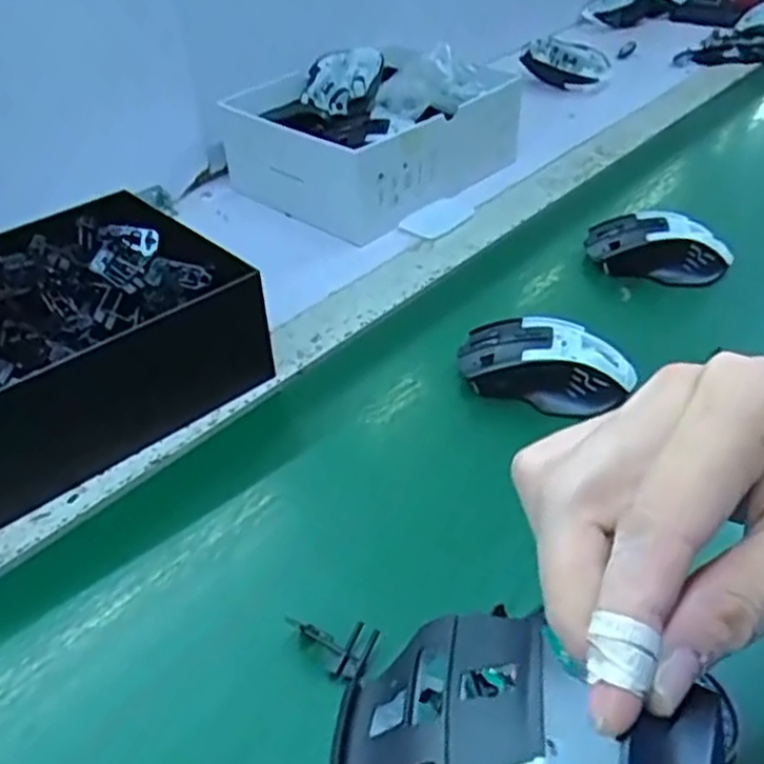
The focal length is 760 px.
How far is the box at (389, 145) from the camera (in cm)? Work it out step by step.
Edges: (237, 191), (519, 80)
Actual size ≈ 31.0 cm
Size in pixels = sqrt((519 - 237)^2 + (191 - 80)^2) = 303 px
Depth = focal length * actual size / size in pixels = 760 * 31.0 / 303 = 77.8 cm
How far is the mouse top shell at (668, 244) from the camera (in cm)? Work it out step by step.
Edges: (587, 233), (734, 258)
Actual size ≈ 12.3 cm
Size in pixels = sqrt((734 - 587)^2 + (258 - 233)^2) = 149 px
Depth = focal length * actual size / size in pixels = 760 * 12.3 / 149 = 62.7 cm
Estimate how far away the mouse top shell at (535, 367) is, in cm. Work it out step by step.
Edges: (464, 340), (634, 389)
Actual size ≈ 11.9 cm
Size in pixels = sqrt((634 - 464)^2 + (389 - 340)^2) = 177 px
Depth = focal length * actual size / size in pixels = 760 * 11.9 / 177 = 51.1 cm
